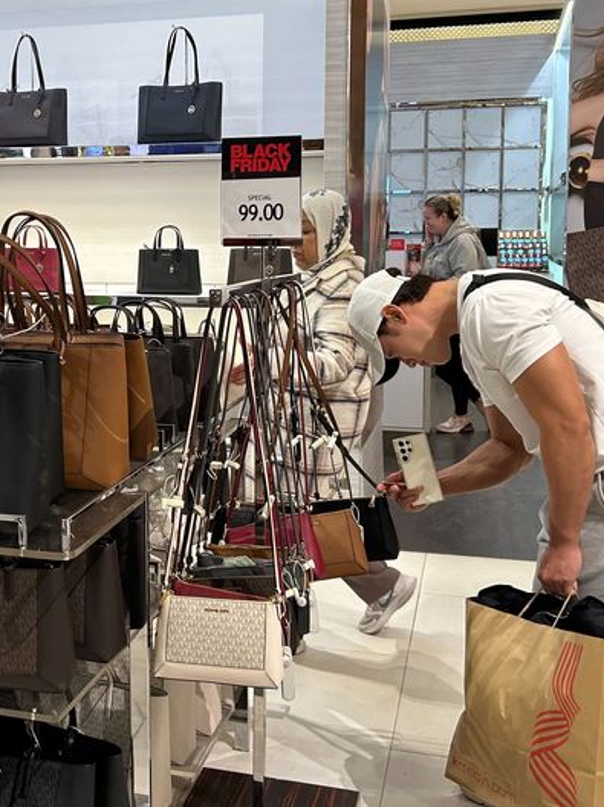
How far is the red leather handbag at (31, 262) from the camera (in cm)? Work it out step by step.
Opposite edges: (16, 227), (58, 292)
Actual size ≈ 31.4 cm
Apparent size = sqrt((58 - 16)^2 + (292 - 227)^2) = 77 px
Focal length ≈ 1030 px
Depth = focal length * actual size / apparent size = 1030 * 31.4 / 77 = 420.0 cm
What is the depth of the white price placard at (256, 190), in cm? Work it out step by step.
Opposite edges: (261, 136), (261, 245)
Actual size ≈ 28.5 cm
Apparent size = 245 - 136 = 109 px
Depth = focal length * actual size / apparent size = 1030 * 28.5 / 109 = 269.3 cm
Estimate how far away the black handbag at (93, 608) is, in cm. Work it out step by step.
Opposite edges: (89, 549), (106, 662)
Actual size ≈ 21.0 cm
Apparent size = sqrt((106 - 89)^2 + (662 - 549)^2) = 114 px
Depth = focal length * actual size / apparent size = 1030 * 21.0 / 114 = 189.7 cm
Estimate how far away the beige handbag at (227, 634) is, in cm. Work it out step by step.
Opposite edges: (155, 643), (283, 643)
Actual size ≈ 24.6 cm
Apparent size = 283 - 155 = 128 px
Depth = focal length * actual size / apparent size = 1030 * 24.6 / 128 = 198.0 cm
